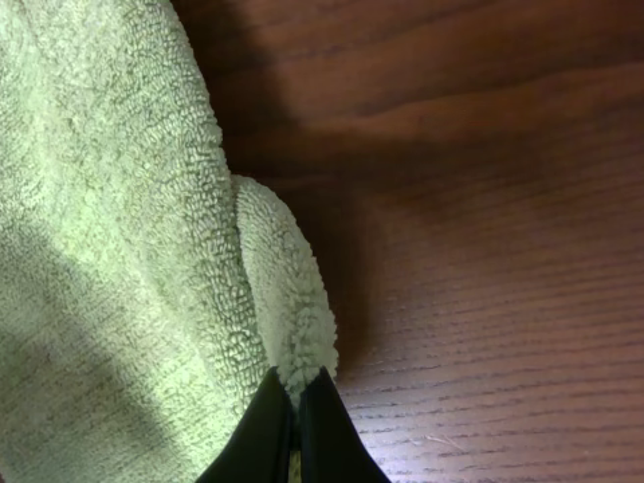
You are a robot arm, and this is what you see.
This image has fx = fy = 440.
I need to know which of the cloth at 70,230 and pixel 220,199 is farther from the camera. Reply in plain English.
Of the cloth at 70,230 and pixel 220,199, the more remote from the camera is the cloth at 70,230.
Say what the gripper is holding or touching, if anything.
The gripper's tips are at the edge of the pale green towel, seemingly touching or pinching it.
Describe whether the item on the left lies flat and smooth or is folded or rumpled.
It is rumpled, with a raised fold along its right edge.
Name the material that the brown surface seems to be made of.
Dark wood, or a wood-grain finish
